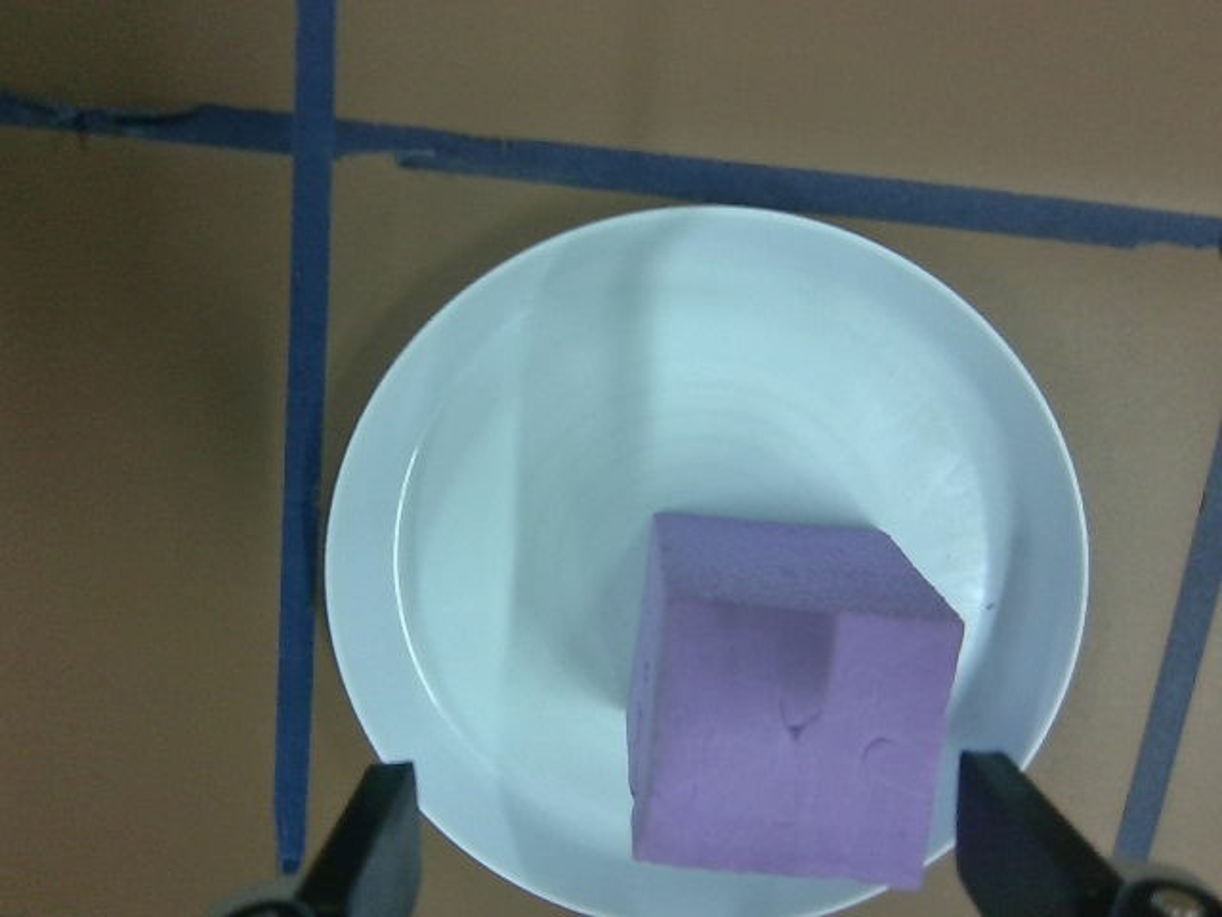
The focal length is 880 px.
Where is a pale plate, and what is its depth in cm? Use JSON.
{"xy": [497, 575], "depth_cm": 23.4}
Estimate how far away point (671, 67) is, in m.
0.213
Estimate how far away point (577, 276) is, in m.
0.214
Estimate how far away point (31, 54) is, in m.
0.219
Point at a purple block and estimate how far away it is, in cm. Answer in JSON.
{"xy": [791, 719], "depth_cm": 17.3}
